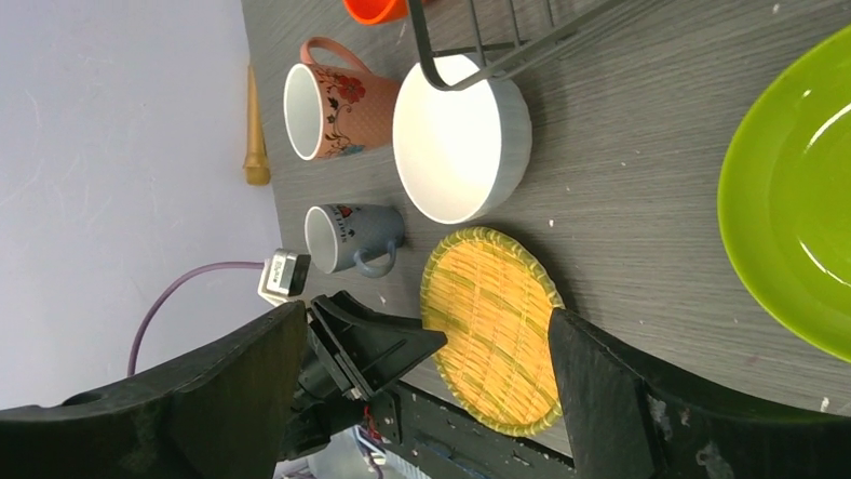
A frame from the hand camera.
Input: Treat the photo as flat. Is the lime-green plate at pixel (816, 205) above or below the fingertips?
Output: above
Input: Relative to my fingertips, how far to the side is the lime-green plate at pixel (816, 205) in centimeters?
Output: 18.2 right
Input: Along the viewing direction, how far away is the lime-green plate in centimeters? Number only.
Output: 21.6
